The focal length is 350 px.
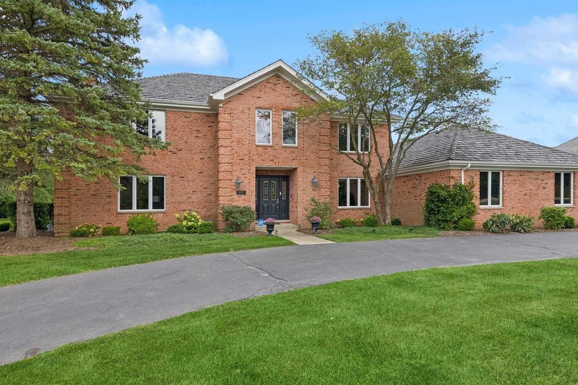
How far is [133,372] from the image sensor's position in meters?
3.28

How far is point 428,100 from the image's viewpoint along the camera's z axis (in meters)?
14.8

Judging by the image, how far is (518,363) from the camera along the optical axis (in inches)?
127

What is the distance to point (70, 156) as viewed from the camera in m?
11.8

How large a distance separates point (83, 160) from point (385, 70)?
461 inches

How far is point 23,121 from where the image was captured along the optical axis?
10557 millimetres

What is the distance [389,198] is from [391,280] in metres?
11.3

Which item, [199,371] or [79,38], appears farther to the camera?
[79,38]

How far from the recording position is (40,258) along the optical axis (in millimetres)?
9459

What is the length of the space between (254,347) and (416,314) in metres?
2.22

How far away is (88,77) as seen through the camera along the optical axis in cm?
1210

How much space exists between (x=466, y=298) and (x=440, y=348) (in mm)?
1934

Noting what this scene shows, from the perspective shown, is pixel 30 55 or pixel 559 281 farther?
pixel 30 55

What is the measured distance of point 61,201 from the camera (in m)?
14.5

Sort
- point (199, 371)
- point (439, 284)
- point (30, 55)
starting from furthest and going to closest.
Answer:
point (30, 55) > point (439, 284) > point (199, 371)

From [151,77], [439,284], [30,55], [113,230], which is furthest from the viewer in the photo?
[151,77]

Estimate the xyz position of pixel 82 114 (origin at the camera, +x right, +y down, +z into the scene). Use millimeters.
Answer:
(-6993, -2648, 12034)

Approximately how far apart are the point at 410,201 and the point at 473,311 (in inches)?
566

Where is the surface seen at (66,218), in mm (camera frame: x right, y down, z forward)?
(-9128, 1057, 14507)

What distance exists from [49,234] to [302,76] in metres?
12.8

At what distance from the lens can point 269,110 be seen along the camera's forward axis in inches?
642

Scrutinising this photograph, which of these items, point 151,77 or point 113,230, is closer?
point 113,230

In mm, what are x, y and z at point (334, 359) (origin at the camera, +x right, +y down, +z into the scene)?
(459, 1671, 3417)
